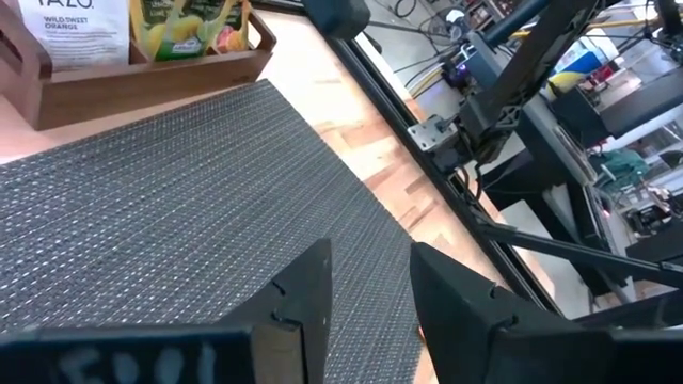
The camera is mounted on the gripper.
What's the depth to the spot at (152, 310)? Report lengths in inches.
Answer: 9.2 in
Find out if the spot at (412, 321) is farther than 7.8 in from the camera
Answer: Yes
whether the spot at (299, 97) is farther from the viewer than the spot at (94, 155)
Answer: Yes
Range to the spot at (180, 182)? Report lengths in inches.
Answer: 11.8 in
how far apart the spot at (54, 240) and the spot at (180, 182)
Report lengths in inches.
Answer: 3.9 in
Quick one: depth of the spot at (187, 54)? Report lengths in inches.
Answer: 12.9 in
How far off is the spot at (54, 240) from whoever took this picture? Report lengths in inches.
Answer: 8.7 in
